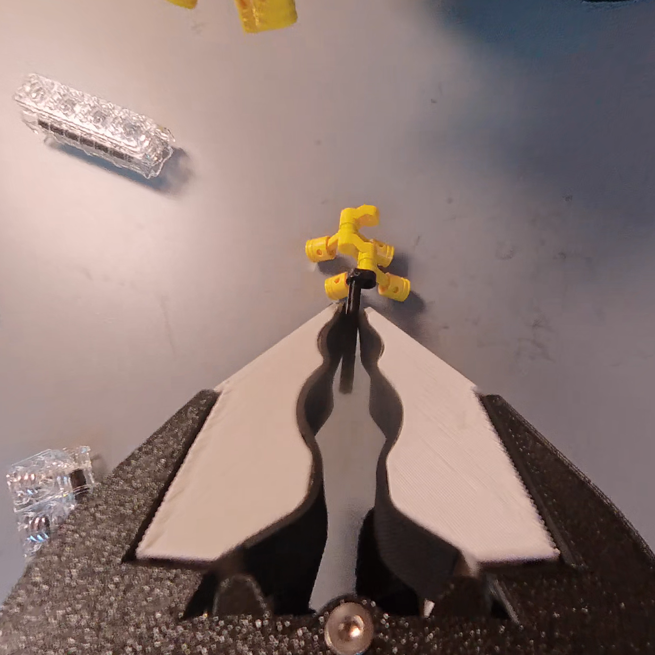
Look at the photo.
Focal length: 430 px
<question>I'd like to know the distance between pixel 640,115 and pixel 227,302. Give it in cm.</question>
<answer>21.0 centimeters</answer>
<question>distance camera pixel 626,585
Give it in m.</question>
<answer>0.055 meters</answer>
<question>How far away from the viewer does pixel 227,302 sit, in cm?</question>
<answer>18.8 centimeters</answer>
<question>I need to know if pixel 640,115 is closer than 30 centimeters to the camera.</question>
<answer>yes</answer>
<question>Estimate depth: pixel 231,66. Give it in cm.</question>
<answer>23.1 centimeters</answer>
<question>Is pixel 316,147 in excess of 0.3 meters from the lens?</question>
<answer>no</answer>
